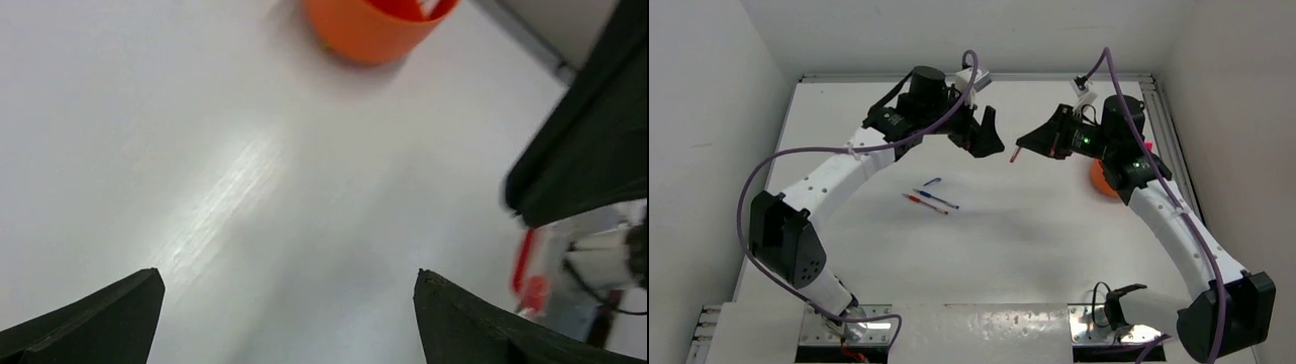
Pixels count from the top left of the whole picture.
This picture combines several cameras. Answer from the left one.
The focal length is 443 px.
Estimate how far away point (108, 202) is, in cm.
37.4
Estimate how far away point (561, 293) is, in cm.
50.5
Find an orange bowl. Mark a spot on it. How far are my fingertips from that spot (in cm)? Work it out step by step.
Where the fingertips would meet: pixel (283, 279), depth: about 14.9 cm
Orange bowl: pixel (373, 33), depth: about 41.1 cm
Forward = object depth - fingertip depth = 41.1 - 14.9 = 26.2 cm
Right of the fingertips: about 7.2 cm
Down from the fingertips: about -19.7 cm
Straight-line distance = sqrt(forward^2 + right^2 + down^2) = sqrt(26.2^2 + 7.2^2 + (-19.7)^2) = 33.6 cm
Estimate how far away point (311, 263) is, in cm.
42.2
